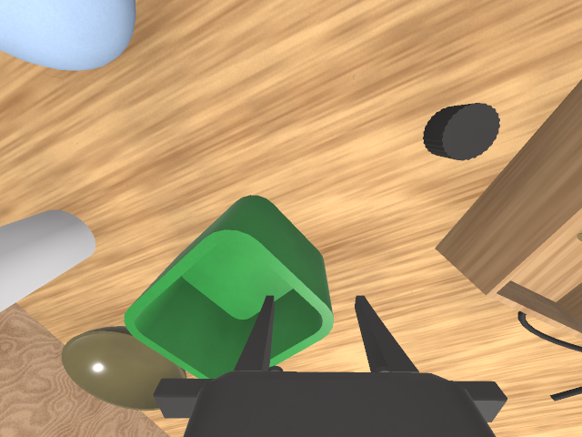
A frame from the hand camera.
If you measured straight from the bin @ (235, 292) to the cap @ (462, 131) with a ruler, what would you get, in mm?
Somewhere around 181 mm.
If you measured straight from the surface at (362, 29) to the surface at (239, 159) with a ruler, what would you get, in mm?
Somewhere around 95 mm.
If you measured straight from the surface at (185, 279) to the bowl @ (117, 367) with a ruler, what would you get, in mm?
Somewhere around 141 mm.
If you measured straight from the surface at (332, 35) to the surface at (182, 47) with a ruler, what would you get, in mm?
Somewhere around 80 mm.
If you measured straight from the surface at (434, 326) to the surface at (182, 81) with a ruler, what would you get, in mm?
Somewhere around 259 mm.
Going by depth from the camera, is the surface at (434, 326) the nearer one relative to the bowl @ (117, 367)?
Yes
